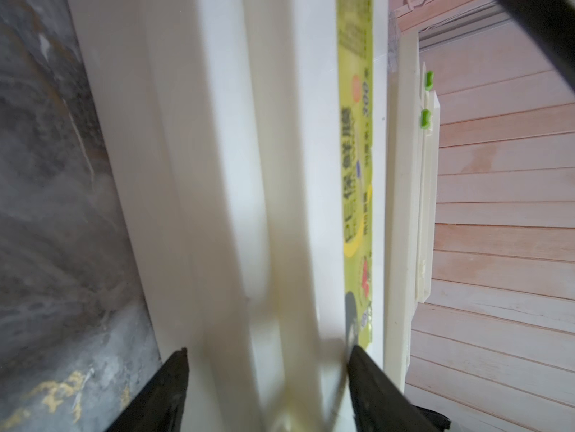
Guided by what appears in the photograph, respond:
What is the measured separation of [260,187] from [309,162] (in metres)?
0.016

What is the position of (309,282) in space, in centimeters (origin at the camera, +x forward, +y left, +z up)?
(7.6, -0.7, -2.0)

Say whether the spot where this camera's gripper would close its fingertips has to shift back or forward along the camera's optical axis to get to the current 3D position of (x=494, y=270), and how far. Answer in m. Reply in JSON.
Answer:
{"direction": "forward", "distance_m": 0.516}

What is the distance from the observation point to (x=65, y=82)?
0.283 feet

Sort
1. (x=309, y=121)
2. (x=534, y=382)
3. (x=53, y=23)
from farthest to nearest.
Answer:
(x=534, y=382) > (x=53, y=23) > (x=309, y=121)

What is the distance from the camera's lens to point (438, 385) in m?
0.669

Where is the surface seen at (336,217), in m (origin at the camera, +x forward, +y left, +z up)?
(0.081, -0.015, -0.001)

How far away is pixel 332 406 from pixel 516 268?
706 mm

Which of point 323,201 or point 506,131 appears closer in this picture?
point 323,201

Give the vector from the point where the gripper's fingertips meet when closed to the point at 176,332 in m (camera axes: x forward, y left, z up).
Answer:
(0.007, 0.040, 0.005)

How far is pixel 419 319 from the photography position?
0.690 m

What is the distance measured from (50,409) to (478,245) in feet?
2.527

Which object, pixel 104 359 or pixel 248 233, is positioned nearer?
pixel 248 233

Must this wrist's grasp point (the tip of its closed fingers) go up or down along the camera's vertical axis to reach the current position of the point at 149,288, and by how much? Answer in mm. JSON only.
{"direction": "up", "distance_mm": 21}

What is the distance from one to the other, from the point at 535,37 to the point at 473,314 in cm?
72.4

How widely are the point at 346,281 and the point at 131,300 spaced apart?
9.8 cm

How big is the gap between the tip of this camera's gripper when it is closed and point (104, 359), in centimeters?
7.3

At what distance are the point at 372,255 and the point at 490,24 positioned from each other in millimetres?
766

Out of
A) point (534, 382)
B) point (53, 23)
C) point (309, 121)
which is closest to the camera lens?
point (309, 121)

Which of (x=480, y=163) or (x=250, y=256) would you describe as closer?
(x=250, y=256)

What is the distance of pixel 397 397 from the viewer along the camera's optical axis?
0.070 m

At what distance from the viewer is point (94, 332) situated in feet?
0.312

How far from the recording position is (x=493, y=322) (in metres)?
0.610

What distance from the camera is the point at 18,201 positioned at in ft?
0.248

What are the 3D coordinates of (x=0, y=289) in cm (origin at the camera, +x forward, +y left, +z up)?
(7.2, 9.7, -2.3)

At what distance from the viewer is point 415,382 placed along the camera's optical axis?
0.698 m

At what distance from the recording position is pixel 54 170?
8.4 cm
